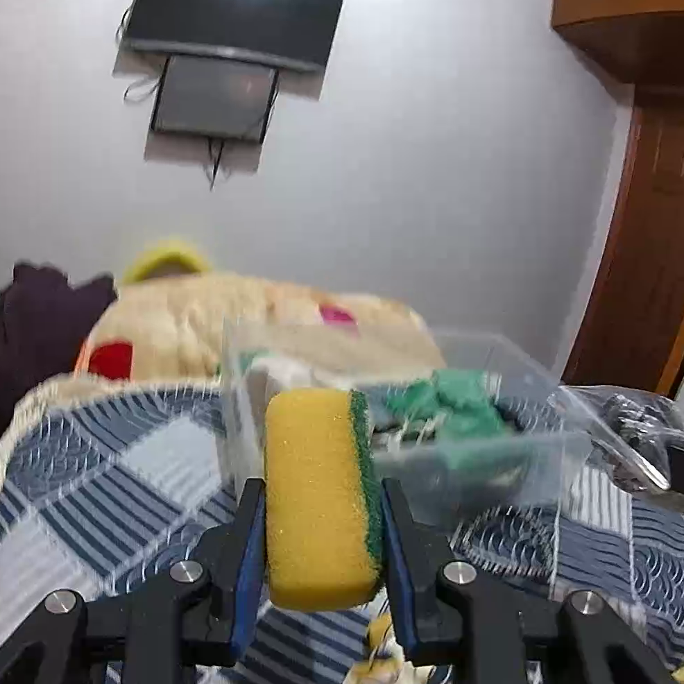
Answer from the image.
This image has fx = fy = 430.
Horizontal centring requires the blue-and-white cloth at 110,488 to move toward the right.
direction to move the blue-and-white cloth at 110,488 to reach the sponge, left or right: right
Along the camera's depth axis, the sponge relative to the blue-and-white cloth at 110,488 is closer.
